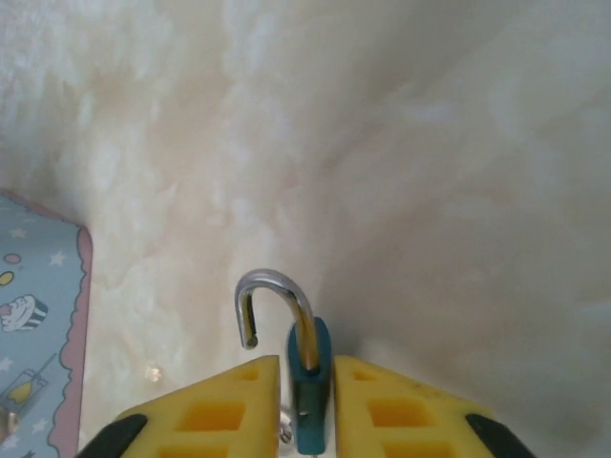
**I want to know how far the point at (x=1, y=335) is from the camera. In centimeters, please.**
15.8cm or so.

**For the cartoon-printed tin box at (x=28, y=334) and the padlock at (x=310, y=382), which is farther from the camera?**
The cartoon-printed tin box is deeper.

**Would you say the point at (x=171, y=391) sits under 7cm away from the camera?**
No

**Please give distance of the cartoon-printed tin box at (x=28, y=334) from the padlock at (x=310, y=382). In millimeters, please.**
roughly 150mm

